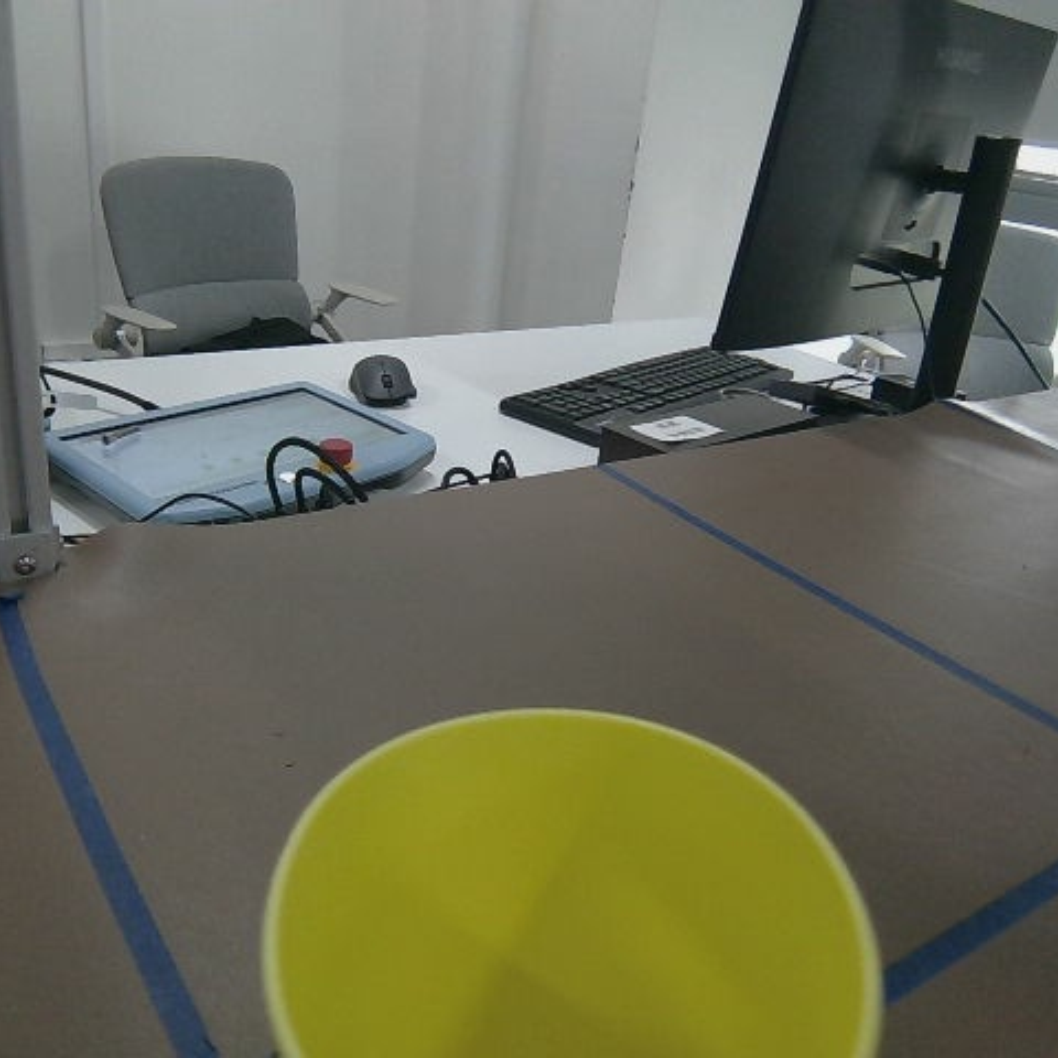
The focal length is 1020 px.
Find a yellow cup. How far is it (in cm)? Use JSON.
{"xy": [552, 882], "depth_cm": 15.6}
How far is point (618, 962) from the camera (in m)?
0.155
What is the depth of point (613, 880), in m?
0.155
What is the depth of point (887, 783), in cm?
42.2
